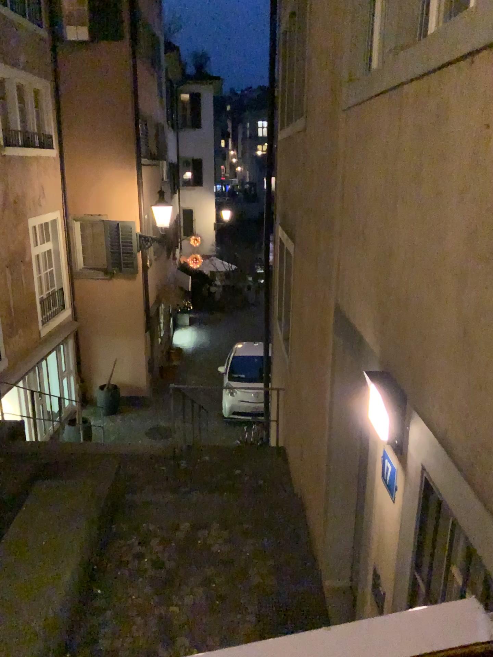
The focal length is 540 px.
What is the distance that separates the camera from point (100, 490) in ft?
15.5

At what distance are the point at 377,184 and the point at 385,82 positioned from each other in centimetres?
45

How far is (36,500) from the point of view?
4188 mm

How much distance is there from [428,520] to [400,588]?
0.39m

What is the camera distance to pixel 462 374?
1.59 metres

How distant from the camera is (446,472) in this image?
1.69 m

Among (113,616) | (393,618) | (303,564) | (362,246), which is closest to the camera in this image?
(393,618)

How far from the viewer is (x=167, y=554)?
15.0 ft

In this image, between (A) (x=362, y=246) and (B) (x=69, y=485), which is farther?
(B) (x=69, y=485)

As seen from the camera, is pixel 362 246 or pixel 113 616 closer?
pixel 362 246

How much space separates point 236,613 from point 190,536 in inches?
38.3

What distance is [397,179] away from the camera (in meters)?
2.22

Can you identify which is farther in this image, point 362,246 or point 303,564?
point 303,564

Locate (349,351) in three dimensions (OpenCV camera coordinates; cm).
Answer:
(62, 18, 325)

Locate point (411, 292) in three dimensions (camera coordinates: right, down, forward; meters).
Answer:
(0.62, -0.11, 2.04)

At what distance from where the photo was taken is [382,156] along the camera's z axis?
8.07 feet

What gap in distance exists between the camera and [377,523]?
255 centimetres

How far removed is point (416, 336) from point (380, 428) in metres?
0.53

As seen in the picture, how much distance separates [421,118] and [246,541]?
12.9ft

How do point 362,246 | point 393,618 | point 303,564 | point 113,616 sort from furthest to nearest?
1. point 303,564
2. point 113,616
3. point 362,246
4. point 393,618

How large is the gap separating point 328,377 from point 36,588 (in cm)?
231

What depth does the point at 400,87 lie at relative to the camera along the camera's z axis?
7.07 feet

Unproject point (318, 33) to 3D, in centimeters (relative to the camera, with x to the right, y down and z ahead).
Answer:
(52, -203, 383)
